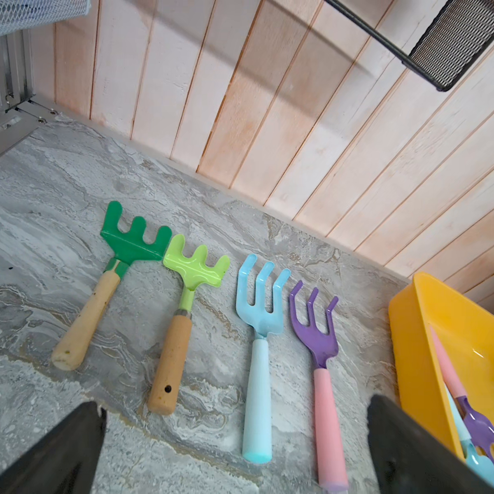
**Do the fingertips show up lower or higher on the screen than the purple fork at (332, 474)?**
higher

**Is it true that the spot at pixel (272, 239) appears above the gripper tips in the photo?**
yes

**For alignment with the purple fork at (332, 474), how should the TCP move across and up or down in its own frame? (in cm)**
right: 8.8 centimeters, down: 18.7 centimeters

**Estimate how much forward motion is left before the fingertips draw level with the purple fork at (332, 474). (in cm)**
about 7.3 centimeters

